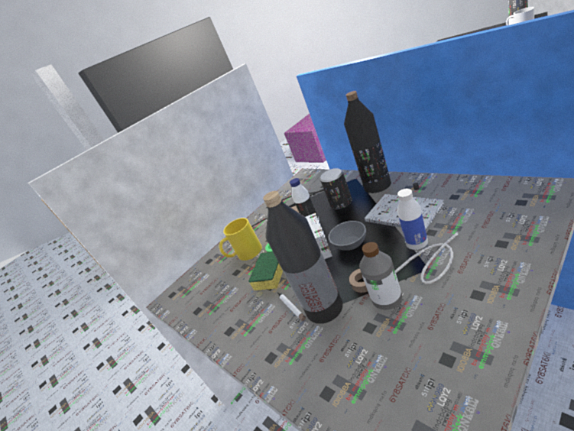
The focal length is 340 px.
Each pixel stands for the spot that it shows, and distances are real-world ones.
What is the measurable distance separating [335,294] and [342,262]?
16.0cm

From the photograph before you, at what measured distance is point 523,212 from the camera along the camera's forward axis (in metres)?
0.79

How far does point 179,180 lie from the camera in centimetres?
116.4

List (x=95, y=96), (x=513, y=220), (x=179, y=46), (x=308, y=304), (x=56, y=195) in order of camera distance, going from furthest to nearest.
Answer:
(x=179, y=46)
(x=95, y=96)
(x=56, y=195)
(x=513, y=220)
(x=308, y=304)

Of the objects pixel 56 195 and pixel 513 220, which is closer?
pixel 513 220

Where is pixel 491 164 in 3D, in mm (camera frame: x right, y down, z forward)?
(650, -161, 1088)

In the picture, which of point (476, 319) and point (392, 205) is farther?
point (392, 205)

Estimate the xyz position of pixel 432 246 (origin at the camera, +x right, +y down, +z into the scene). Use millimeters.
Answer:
(338, 72, 797)

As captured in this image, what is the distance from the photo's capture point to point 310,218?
96.2 centimetres

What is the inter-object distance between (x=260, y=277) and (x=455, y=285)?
458 mm

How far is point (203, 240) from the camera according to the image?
1257 mm

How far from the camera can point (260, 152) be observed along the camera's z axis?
4.553ft

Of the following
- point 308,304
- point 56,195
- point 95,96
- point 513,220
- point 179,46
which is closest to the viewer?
point 308,304

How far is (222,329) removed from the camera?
84.4 centimetres

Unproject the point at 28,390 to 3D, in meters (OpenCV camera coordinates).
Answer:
(-1.503, 1.021, 2.010)

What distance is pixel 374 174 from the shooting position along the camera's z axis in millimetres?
1042

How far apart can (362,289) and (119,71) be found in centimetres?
184.1

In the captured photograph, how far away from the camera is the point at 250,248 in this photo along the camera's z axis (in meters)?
1.03

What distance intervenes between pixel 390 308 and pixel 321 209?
1.569 ft

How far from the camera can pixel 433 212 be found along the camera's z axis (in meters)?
0.88

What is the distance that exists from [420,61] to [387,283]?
28.56 inches

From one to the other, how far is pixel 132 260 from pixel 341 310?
0.70 metres
